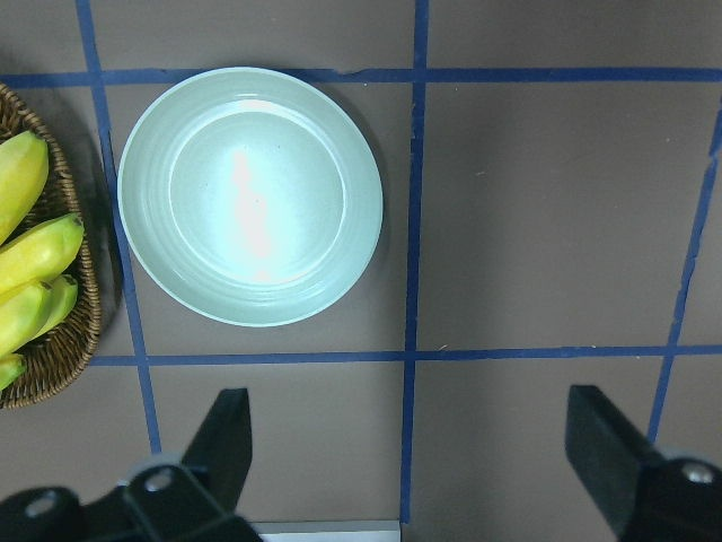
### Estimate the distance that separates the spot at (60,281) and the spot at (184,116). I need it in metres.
about 0.151 m

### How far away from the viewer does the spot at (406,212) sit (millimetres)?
about 429 mm

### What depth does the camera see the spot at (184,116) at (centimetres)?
about 38.5 cm

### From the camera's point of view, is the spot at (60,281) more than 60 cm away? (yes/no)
no

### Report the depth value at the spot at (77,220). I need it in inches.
about 14.7 in

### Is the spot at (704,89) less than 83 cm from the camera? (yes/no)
yes

